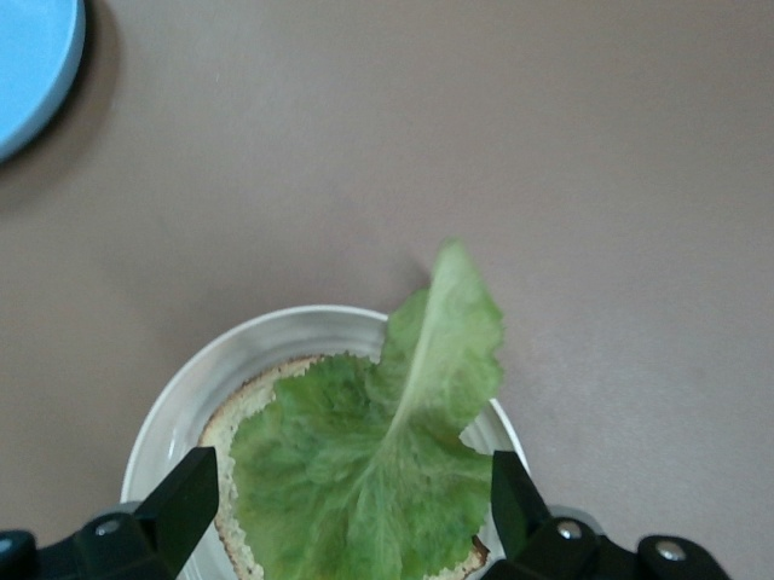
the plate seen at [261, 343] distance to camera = 239 mm.
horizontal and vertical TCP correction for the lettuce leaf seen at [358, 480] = 2 mm left; 20 mm down.
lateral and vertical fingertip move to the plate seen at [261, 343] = 54 mm left; 24 mm up.
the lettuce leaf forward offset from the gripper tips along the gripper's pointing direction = 24 mm.
